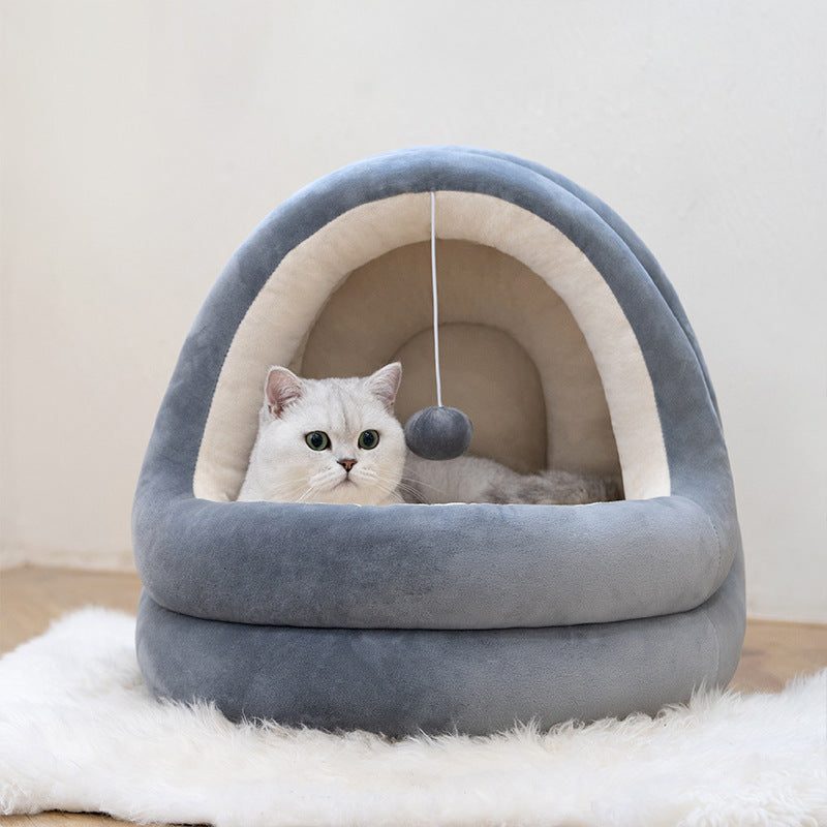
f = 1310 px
> If you stretched a string from the white string @ column 435, row 301 straight to the hanging toy ball @ column 438, row 418, how long would it be? Spell it out.
Eleven centimetres.
> From the image, estimate how long the hanging toy ball @ column 438, row 418 really is. Spell it out.
Nineteen centimetres.
> Before I go further, how long is the white string? Spell it out.
Seventeen centimetres.
